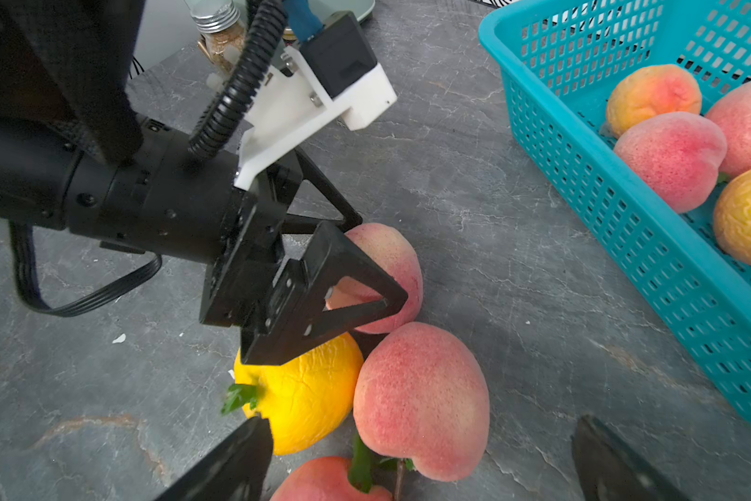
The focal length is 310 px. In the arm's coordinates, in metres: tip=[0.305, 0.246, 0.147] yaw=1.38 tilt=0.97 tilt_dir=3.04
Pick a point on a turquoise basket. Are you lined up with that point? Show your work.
Turquoise basket: pixel (718, 6)
Going straight down, the gripper lands at: (440, 400)
Offset right in the picture: about 0.272 m
Offset up in the picture: about 0.312 m
Picture right, in the arm's axes = (cos(yaw), sin(yaw)) = (cos(1.38), sin(1.38)) = (0.190, 0.982)
Picture up, in the arm's axes = (-sin(yaw), cos(yaw)) = (-0.982, 0.190)
Move = offset right * picture right + offset up * picture up = 0.272 * (0.190, 0.982) + 0.312 * (-0.982, 0.190) = (-0.255, 0.326) m
Target = tip + move = (0.305, 0.246) + (-0.255, 0.326) = (0.050, 0.572) m
Length of the move = sqrt((-0.255)^2 + 0.326^2) = 0.414 m
Lined up (within 0.02 m)? 0.414 >= 0.02, so no
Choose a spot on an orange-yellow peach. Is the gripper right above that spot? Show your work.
Orange-yellow peach: pixel (658, 89)
Going straight down, the gripper lands at: (440, 400)
Offset right in the picture: about 0.182 m
Offset up in the picture: about 0.211 m
Picture right, in the arm's axes = (cos(yaw), sin(yaw)) = (cos(1.38), sin(1.38)) = (0.190, 0.982)
Picture up, in the arm's axes = (-sin(yaw), cos(yaw)) = (-0.982, 0.190)
Move = offset right * picture right + offset up * picture up = 0.182 * (0.190, 0.982) + 0.211 * (-0.982, 0.190) = (-0.173, 0.219) m
Target = tip + move = (0.305, 0.246) + (-0.173, 0.219) = (0.132, 0.465) m
Length of the move = sqrt((-0.173)^2 + 0.219^2) = 0.279 m
Lined up (within 0.02 m)? 0.279 >= 0.02, so no
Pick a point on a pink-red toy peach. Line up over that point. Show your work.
Pink-red toy peach: pixel (674, 147)
Going straight down, the gripper lands at: (440, 400)
Offset right in the picture: about 0.162 m
Offset up in the picture: about 0.142 m
Picture right, in the arm's axes = (cos(yaw), sin(yaw)) = (cos(1.38), sin(1.38)) = (0.190, 0.982)
Picture up, in the arm's axes = (-sin(yaw), cos(yaw)) = (-0.982, 0.190)
Move = offset right * picture right + offset up * picture up = 0.162 * (0.190, 0.982) + 0.142 * (-0.982, 0.190) = (-0.109, 0.186) m
Target = tip + move = (0.305, 0.246) + (-0.109, 0.186) = (0.196, 0.432) m
Length of the move = sqrt((-0.109)^2 + 0.186^2) = 0.216 m
Lined up before moving (within 0.02 m)? 0.216 >= 0.02, so no
